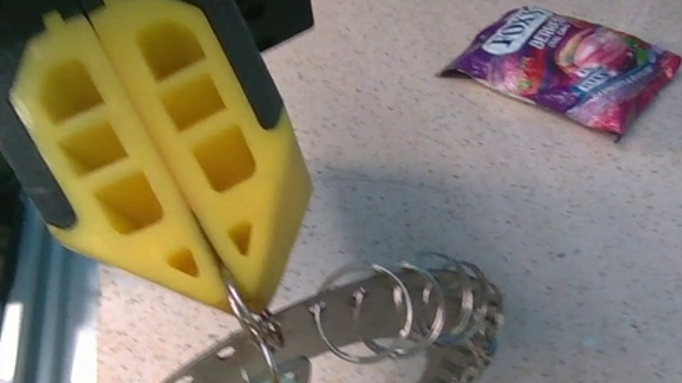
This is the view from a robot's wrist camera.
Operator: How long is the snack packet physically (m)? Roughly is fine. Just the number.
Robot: 0.16
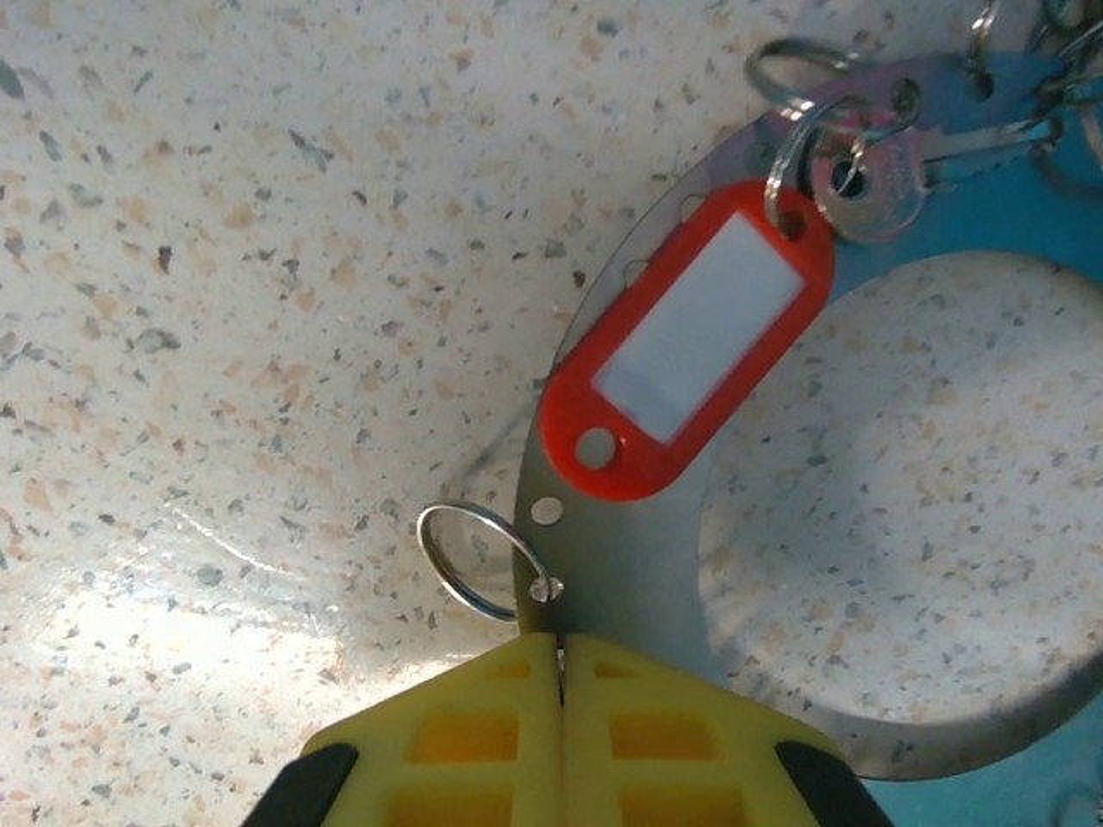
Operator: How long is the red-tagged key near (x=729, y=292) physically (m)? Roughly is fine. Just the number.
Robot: 0.05
